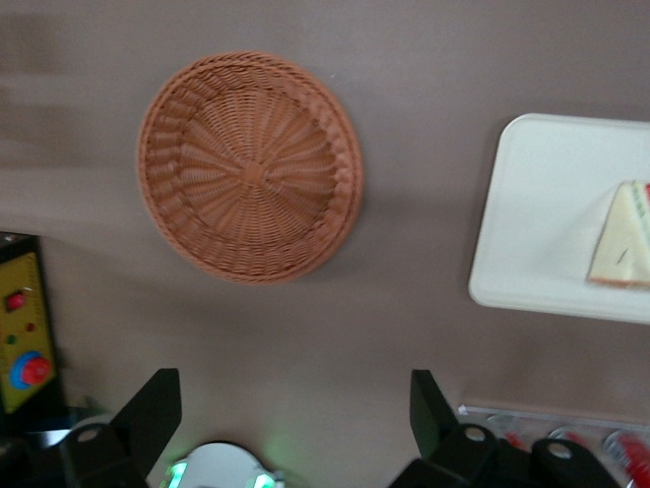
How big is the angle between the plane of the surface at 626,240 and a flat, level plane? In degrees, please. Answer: about 0 degrees
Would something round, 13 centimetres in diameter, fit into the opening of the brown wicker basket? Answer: yes
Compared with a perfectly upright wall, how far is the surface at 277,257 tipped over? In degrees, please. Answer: about 44 degrees
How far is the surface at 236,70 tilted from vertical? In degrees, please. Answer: about 27 degrees
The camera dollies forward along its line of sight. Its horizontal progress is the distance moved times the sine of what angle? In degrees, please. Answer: about 19 degrees
